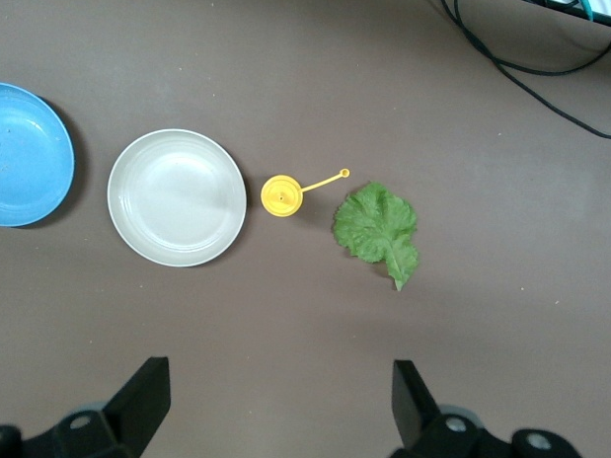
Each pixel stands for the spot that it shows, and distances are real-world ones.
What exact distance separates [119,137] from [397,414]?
55.9cm

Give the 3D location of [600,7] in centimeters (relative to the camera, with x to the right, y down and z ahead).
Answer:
(43.2, -32.4, 55.2)

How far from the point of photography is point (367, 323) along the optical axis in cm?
61.3

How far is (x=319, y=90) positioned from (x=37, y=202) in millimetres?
445

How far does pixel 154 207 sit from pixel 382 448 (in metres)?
0.55

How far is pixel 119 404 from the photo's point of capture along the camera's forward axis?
11.6 cm

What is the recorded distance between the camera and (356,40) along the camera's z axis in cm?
55.0

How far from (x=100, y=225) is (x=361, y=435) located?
0.55 m

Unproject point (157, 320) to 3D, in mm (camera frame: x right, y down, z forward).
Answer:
(-233, 144, 602)

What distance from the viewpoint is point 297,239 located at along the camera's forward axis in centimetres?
59.0

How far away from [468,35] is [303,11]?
0.24 m

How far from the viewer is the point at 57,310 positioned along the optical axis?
0.59 metres

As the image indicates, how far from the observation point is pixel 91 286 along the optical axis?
591 millimetres

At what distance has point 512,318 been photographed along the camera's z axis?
619 mm

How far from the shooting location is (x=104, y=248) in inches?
22.95

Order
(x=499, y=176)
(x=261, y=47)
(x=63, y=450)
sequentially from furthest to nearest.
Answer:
(x=499, y=176) → (x=261, y=47) → (x=63, y=450)

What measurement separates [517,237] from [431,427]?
0.58 metres

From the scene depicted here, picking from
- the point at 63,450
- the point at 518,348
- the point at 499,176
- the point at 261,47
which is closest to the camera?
the point at 63,450

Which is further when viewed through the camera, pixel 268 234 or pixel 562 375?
pixel 562 375

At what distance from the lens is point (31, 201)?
0.56m

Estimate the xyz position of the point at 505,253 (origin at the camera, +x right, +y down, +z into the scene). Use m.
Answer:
(0.320, 0.039, 0.603)

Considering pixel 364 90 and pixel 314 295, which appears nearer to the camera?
pixel 364 90

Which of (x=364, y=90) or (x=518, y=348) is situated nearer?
(x=364, y=90)
